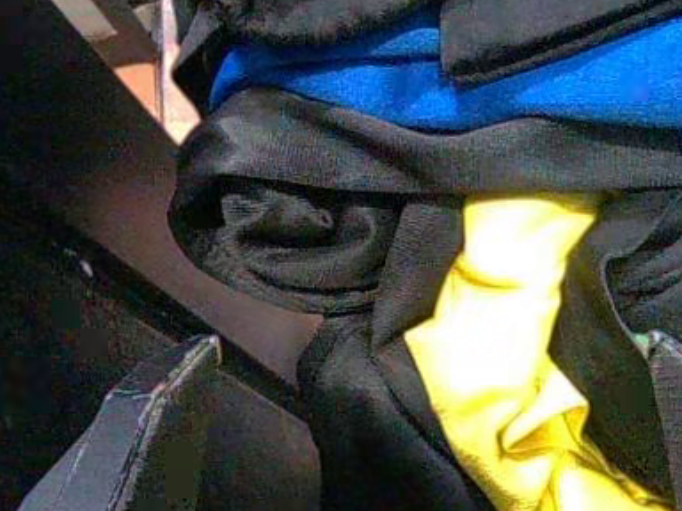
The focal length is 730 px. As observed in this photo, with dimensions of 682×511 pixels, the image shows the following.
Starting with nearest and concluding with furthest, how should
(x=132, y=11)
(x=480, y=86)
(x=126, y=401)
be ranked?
1. (x=126, y=401)
2. (x=480, y=86)
3. (x=132, y=11)

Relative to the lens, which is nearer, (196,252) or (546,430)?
(546,430)

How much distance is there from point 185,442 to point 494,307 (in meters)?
0.097

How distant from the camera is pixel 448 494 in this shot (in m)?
0.189

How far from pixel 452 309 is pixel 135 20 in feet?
2.853

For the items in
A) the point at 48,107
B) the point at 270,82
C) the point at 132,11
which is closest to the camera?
the point at 270,82

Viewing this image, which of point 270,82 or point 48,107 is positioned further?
point 48,107

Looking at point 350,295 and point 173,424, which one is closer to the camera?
point 173,424

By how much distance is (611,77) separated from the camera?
140 mm

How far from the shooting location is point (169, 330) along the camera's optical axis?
0.927ft

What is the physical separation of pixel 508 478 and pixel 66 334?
0.129 metres

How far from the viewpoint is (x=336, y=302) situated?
20.4 cm

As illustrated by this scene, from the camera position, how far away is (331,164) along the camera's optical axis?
176 mm

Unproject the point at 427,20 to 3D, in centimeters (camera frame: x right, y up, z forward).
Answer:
(1.9, 5.2, 16.3)

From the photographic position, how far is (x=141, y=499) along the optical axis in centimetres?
7.8

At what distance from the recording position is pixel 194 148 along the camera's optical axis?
0.190m

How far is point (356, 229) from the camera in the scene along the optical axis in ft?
0.631

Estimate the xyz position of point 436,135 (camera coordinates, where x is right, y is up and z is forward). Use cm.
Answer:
(2.1, 2.7, 16.2)

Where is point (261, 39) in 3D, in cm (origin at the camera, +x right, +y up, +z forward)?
(-1.8, 5.0, 16.8)

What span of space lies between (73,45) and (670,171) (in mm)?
218

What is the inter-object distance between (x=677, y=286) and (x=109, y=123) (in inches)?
8.72

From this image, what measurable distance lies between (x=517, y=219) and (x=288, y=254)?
2.50 inches

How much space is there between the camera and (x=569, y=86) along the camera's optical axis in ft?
0.477
